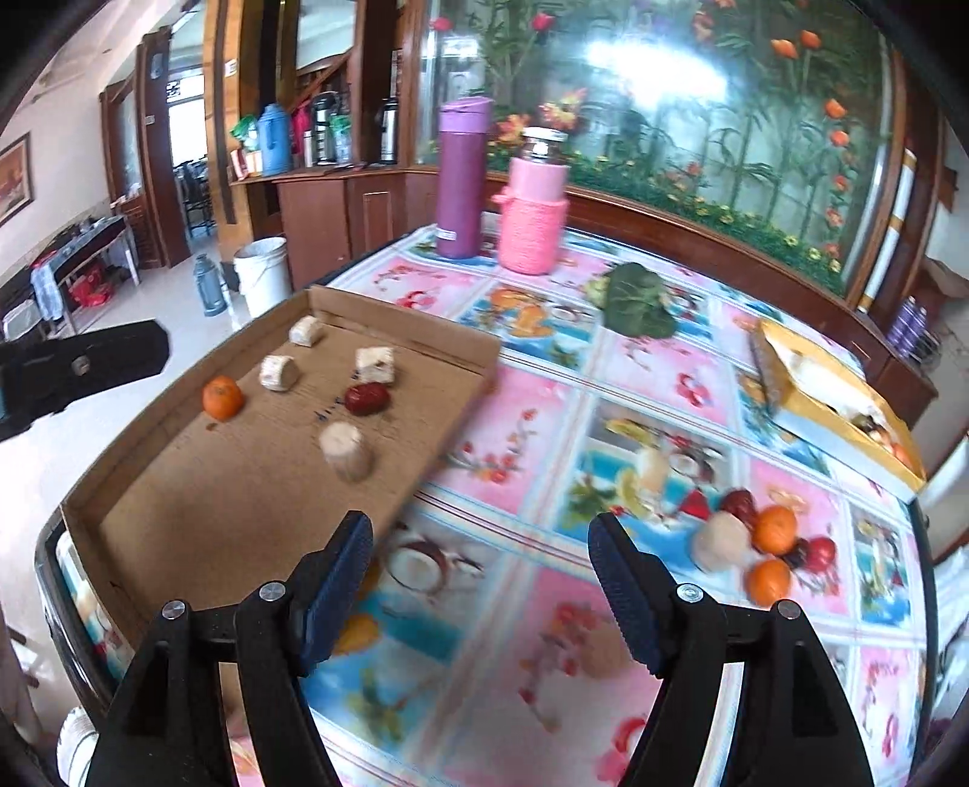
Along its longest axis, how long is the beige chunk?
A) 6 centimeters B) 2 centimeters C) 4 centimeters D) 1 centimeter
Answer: C
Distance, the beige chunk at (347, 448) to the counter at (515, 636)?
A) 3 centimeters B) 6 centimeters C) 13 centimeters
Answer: C
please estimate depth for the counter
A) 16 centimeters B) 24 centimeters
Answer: A
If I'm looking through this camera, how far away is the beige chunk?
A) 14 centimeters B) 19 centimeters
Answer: B
